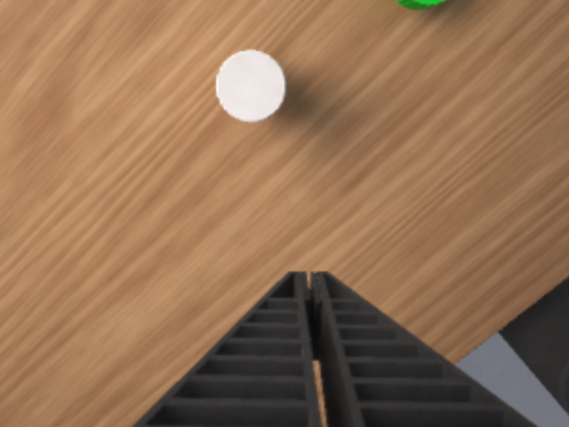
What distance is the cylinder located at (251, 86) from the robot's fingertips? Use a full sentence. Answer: The gap from the gripper tips to the cylinder located at (251, 86) is around 5.1 inches.
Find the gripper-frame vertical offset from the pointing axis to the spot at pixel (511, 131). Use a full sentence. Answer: The TCP, moving up or down in the tool frame to center on the spot at pixel (511, 131), needs to go 0.7 inches up.
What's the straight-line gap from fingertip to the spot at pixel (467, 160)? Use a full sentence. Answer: From the end effector fingertips to the spot at pixel (467, 160) it is 9.2 inches.
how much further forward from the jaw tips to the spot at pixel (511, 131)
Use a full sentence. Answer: The forward distance from the fingertips along the tool axis to the spot at pixel (511, 131) is 7.7 inches.
